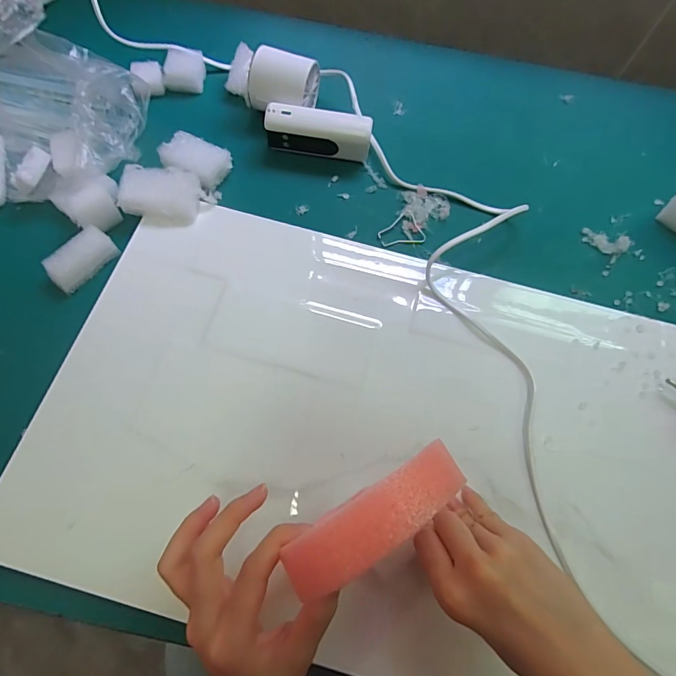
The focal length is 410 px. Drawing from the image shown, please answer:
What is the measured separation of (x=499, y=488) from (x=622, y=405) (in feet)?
0.40

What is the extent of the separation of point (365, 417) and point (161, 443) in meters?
0.15

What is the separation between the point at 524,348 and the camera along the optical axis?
0.33 metres

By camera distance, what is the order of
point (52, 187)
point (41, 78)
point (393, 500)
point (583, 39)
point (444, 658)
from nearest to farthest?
point (393, 500), point (444, 658), point (52, 187), point (41, 78), point (583, 39)

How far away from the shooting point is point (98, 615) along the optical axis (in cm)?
25.9

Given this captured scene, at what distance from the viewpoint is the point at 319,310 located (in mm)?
332

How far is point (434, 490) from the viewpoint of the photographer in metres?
0.19

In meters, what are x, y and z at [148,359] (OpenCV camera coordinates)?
(-0.144, 0.016, 0.308)

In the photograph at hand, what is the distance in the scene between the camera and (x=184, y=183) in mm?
350

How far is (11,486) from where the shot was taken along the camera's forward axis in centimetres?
27.6

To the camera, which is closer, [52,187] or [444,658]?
[444,658]

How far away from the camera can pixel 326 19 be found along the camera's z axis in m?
0.58

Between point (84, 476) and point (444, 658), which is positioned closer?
point (444, 658)

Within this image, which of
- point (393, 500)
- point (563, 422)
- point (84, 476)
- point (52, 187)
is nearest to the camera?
point (393, 500)

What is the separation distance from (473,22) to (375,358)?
0.50 m

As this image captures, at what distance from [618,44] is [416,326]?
51.0 centimetres

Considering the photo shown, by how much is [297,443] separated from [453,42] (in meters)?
0.58

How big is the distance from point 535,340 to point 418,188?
0.17m

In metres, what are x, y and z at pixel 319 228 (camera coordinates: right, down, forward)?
(-0.016, -0.099, 0.367)

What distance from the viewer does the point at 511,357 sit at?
0.32 metres

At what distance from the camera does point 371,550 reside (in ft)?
0.57

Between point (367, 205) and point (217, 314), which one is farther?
point (367, 205)

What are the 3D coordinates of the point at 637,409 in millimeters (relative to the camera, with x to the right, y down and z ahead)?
(231, 55, 314)
